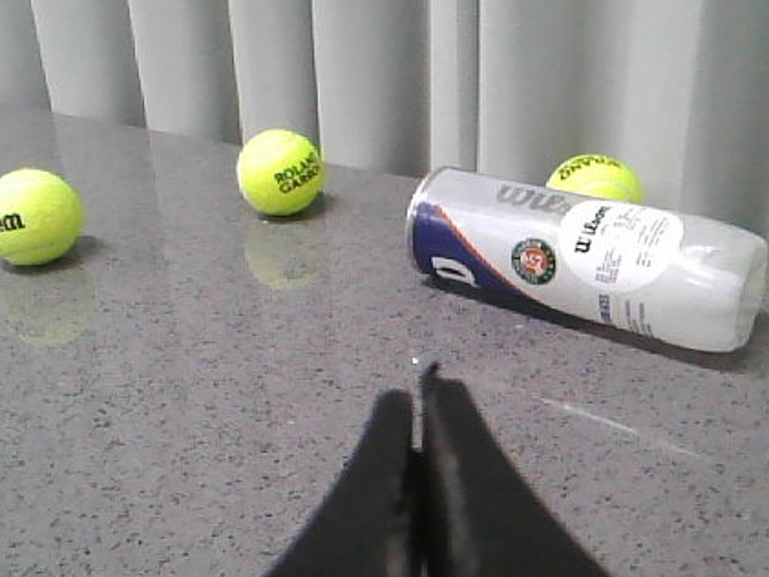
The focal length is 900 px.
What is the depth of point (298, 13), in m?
0.80
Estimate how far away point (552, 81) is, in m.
0.71
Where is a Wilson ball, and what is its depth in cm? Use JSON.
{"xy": [30, 210], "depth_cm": 61.0}
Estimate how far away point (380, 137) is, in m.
0.80
